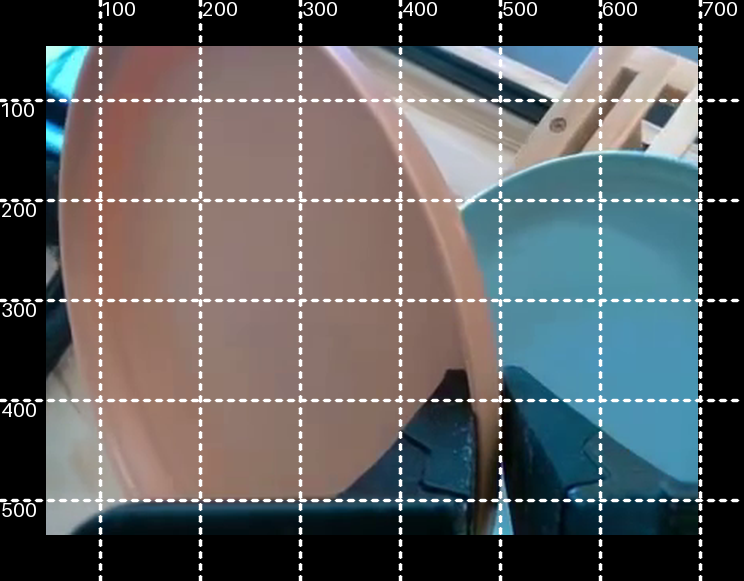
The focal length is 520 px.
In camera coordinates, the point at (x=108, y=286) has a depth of 205 mm.
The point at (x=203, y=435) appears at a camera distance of 185 mm.
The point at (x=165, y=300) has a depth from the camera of 195 mm.
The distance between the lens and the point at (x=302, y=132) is 136 mm.
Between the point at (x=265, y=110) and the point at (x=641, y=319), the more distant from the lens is the point at (x=641, y=319).
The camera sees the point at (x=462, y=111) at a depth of 488 mm.
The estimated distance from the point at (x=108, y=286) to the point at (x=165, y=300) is 26 mm.
